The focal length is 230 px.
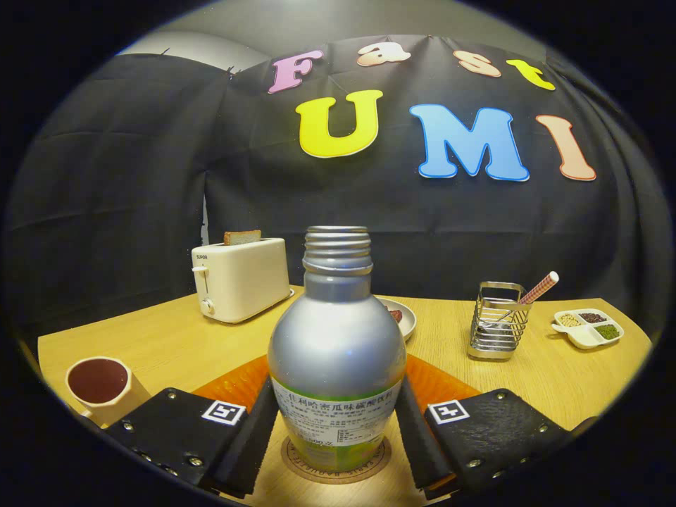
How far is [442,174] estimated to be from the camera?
531 millimetres

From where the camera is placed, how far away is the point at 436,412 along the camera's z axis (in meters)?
0.060

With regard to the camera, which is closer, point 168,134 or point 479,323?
point 479,323

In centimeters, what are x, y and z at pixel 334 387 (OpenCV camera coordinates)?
(-0.1, 5.9, 7.4)

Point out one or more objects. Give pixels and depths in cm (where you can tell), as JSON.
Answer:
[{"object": "round brown coaster", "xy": [303, 468]}, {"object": "white toaster", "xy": [240, 278], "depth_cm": 39.3}, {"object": "plate", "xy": [407, 319], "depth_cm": 36.9}, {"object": "wire holder", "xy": [498, 321]}, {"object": "wooden table", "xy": [173, 345], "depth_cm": 28.7}, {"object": "small divided dish", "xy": [587, 327]}]

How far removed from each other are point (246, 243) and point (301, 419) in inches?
15.98

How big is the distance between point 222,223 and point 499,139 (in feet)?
3.373

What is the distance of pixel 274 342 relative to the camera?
0.092 m

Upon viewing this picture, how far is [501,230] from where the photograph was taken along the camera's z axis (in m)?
0.482

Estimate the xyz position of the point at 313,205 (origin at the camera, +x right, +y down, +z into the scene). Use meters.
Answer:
(-0.075, -0.168, 0.682)

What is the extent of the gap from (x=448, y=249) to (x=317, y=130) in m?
0.575

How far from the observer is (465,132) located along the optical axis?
486 mm

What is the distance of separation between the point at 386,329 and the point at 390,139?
648mm

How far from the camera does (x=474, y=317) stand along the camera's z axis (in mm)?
268

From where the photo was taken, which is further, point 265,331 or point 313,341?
point 265,331

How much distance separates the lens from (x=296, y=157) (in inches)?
27.24

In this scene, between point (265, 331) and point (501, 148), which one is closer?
point (265, 331)

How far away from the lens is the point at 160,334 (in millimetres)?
318
